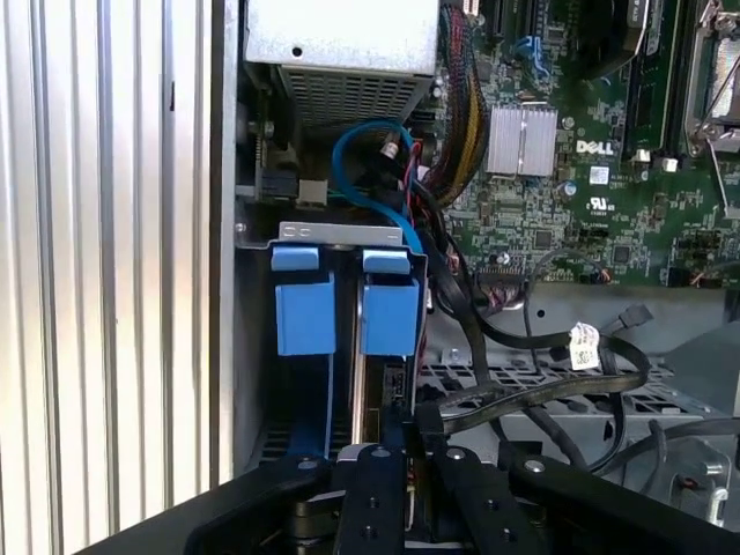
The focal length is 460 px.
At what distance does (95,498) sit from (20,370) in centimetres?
10.8

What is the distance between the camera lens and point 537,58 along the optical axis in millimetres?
289

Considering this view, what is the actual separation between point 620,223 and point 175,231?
1.006 ft

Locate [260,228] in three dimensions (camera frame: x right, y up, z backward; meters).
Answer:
(-0.043, 0.021, -0.179)

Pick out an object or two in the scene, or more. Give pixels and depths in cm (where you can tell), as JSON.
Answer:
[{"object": "board", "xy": [577, 175], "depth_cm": 30.5}, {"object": "disk", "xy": [386, 306], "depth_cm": 16.8}, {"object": "blue cable", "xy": [339, 162]}]

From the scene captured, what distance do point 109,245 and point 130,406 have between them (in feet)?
0.378

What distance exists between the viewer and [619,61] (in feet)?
0.796

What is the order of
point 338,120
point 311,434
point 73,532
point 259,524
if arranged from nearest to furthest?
point 259,524, point 338,120, point 311,434, point 73,532

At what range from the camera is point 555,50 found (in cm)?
29.2

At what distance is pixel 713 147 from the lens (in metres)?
0.299

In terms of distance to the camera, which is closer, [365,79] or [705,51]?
[365,79]

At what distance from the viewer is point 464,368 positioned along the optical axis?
0.317 m

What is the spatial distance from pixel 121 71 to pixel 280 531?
310 millimetres

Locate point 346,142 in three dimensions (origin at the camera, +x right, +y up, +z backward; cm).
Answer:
(-1.2, 6.8, -22.2)

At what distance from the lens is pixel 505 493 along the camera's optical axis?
0.092 meters

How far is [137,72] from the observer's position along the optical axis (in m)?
0.297

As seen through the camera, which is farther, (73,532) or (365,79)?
(73,532)

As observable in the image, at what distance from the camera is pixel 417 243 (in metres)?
0.212
